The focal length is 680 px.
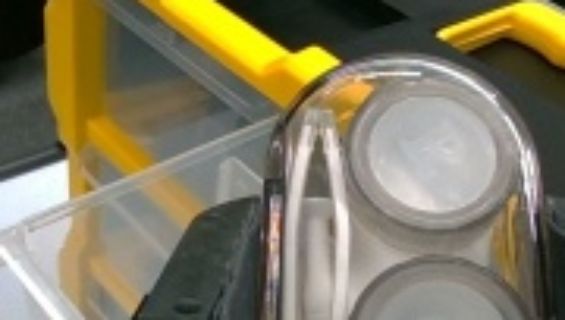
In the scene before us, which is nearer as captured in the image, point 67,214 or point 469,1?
point 67,214

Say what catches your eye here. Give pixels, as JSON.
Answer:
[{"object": "clear oval case", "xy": [403, 258]}]

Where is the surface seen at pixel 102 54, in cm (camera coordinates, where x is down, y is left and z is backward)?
(-4.5, 7.7, -30.7)

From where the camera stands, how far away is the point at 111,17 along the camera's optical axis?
29.0cm

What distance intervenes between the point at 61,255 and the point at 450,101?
120mm

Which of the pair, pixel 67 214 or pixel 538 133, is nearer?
pixel 67 214

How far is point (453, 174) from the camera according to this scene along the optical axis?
0.09 meters

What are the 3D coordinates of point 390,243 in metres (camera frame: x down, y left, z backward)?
(0.011, -0.014, -0.084)

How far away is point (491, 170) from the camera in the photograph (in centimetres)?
8.5

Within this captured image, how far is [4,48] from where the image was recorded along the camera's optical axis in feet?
4.98

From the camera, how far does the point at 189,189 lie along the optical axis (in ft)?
0.68

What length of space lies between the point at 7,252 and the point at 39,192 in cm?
45.3

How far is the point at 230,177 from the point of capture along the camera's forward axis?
8.26 inches

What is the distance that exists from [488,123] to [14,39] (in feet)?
5.14

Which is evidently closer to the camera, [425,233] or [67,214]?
[425,233]

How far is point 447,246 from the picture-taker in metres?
0.08

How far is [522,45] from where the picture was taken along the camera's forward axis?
0.932 ft

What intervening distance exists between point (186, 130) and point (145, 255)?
8.1 cm
